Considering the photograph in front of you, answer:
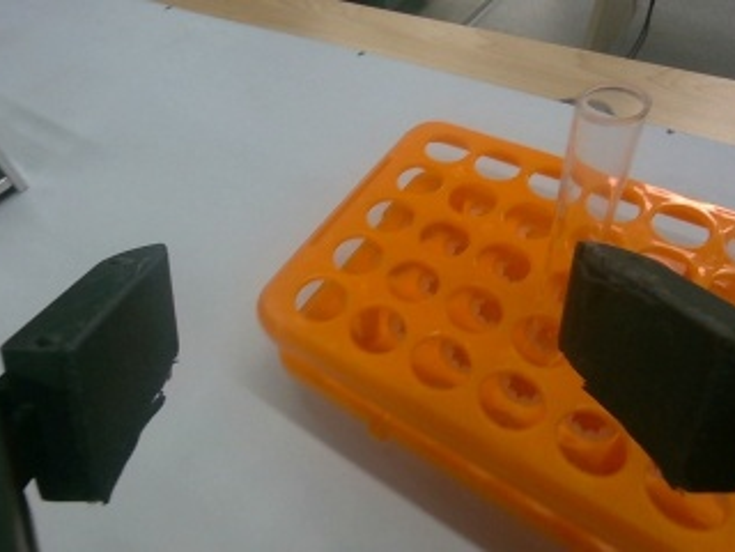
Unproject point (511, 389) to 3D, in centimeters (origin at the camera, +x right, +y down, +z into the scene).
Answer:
(4.2, 3.3, 14.9)

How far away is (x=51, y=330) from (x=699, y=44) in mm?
1947

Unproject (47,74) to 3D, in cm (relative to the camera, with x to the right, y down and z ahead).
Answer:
(-24.7, -15.5, 36.6)

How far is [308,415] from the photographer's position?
193mm

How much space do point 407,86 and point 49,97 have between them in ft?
0.85

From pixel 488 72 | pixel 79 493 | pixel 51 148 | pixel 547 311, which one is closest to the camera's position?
pixel 79 493

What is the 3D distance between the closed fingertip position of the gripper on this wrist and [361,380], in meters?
0.05

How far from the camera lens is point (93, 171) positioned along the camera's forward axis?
29.2cm

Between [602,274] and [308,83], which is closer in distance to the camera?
[602,274]

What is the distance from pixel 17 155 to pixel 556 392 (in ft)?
1.12

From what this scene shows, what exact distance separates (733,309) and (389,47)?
14.85 inches

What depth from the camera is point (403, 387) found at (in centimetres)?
14.8

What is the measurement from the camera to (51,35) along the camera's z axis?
1.333 feet

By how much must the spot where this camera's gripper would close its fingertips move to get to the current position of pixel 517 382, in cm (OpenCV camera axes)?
(4.3, 2.5, 3.7)

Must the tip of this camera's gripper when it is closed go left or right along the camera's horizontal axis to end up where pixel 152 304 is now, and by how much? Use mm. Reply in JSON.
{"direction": "left", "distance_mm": 38}

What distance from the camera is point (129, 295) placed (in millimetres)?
76

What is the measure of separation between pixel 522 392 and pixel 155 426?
139 mm

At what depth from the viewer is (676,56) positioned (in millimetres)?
1527

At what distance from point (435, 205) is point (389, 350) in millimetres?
63

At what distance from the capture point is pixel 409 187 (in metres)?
0.20

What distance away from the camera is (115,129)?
0.32 m

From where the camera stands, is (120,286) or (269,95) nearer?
(120,286)

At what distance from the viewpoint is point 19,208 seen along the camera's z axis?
275 mm

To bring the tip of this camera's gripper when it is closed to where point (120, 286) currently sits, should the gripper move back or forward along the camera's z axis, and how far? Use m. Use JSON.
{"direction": "back", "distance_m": 0.037}

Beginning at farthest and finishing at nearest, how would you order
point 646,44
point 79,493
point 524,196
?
point 646,44 → point 524,196 → point 79,493

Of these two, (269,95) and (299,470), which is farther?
(269,95)

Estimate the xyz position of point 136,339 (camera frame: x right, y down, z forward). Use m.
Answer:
(-0.037, 0.010, 0.078)
